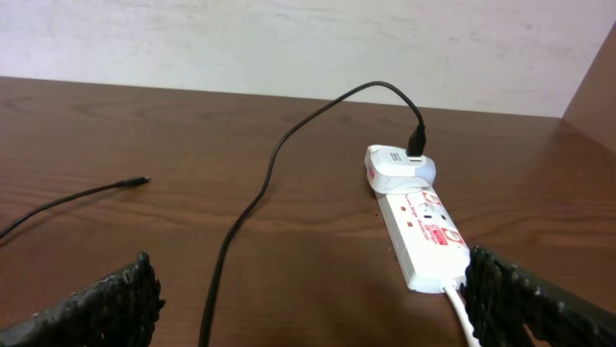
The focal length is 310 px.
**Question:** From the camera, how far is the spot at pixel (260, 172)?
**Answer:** It's roughly 15.5 inches from the lens.

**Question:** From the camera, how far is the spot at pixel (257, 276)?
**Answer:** It's roughly 10.6 inches from the lens.

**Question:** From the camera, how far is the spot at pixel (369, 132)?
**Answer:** It's roughly 20.0 inches from the lens.

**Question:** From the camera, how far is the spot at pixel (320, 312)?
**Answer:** It's roughly 9.7 inches from the lens.

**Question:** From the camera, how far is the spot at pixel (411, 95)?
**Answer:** It's roughly 23.9 inches from the lens.

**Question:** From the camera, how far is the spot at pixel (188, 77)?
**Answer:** It's roughly 22.5 inches from the lens.

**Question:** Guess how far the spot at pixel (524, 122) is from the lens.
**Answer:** It's 23.5 inches away.

